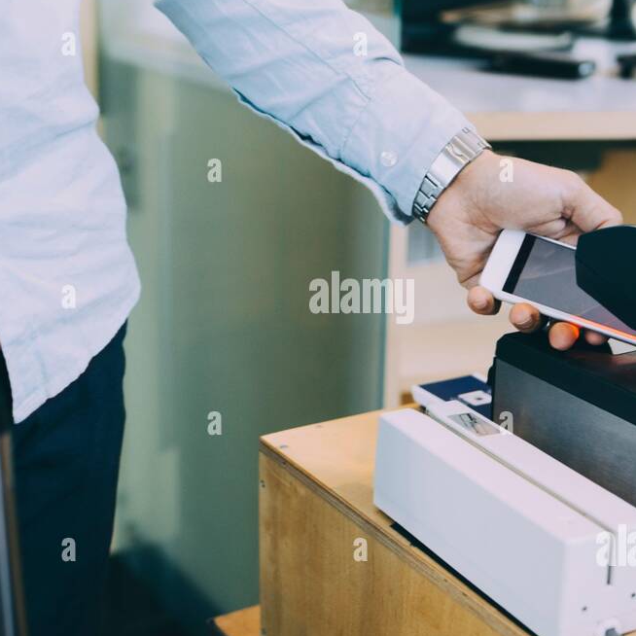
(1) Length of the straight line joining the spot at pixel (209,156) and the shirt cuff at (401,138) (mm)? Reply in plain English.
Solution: The 3D distance between the spot at pixel (209,156) and the shirt cuff at (401,138) comes to 515 mm.
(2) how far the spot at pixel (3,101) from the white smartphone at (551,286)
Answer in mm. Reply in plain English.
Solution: Between the spot at pixel (3,101) and the white smartphone at (551,286), the distance is 332 mm.
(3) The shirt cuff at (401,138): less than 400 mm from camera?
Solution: No.
